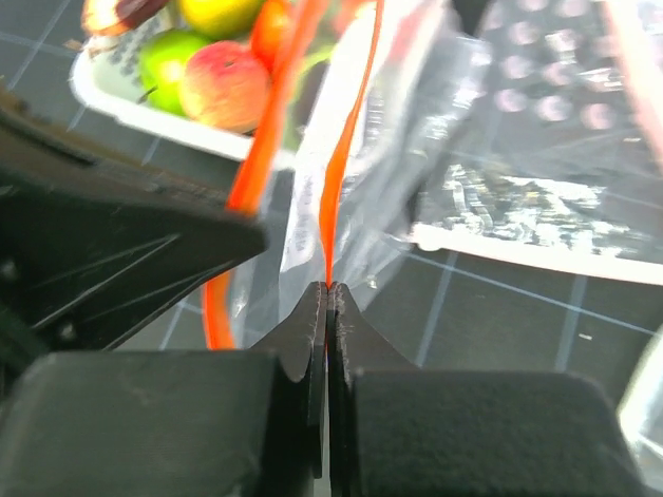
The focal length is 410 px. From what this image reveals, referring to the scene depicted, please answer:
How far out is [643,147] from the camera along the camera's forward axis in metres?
0.35

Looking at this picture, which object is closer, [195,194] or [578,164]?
[195,194]

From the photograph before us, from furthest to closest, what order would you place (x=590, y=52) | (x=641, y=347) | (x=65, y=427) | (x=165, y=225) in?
(x=590, y=52) → (x=641, y=347) → (x=165, y=225) → (x=65, y=427)

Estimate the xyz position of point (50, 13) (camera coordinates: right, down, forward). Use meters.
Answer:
(-0.340, -0.285, 0.497)

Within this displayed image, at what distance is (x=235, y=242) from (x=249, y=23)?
0.804 ft

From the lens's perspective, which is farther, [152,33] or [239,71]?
[152,33]

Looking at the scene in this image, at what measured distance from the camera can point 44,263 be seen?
0.11 meters

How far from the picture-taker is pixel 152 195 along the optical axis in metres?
0.12

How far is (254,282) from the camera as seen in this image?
37.0 cm

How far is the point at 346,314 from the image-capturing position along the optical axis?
0.11 meters

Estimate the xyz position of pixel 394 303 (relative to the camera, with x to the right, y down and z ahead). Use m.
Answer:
(0.053, 0.046, 0.350)

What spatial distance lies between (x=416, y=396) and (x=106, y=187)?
10.8 centimetres

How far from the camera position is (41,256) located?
4.42 inches

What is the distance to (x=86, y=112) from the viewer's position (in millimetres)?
447

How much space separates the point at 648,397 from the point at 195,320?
0.36m

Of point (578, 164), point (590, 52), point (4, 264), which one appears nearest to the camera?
point (4, 264)

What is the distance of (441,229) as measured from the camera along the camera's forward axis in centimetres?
35.4

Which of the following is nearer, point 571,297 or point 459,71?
point 571,297

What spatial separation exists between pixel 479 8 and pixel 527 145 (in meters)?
0.16

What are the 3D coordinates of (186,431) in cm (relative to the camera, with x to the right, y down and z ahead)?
(-1.1, 1.4, 3.1)

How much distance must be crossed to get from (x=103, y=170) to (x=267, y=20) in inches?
9.19

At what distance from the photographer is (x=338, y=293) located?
0.13 meters

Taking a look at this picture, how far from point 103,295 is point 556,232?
1.112ft
